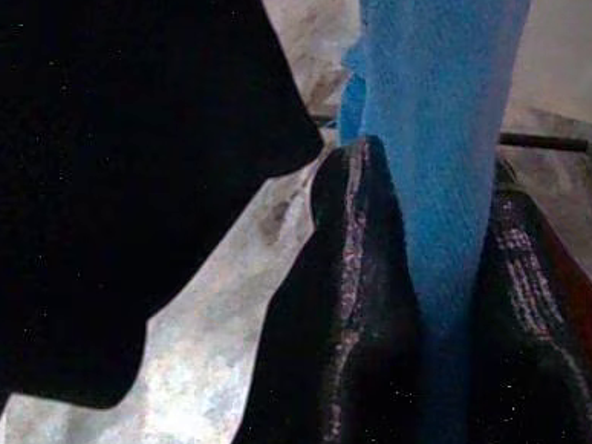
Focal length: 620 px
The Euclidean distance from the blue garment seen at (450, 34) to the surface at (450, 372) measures 35 millimeters.
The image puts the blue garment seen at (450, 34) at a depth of 58 millimeters.
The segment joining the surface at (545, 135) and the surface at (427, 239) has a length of 793 millimeters.
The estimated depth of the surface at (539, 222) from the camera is 67 millimeters.
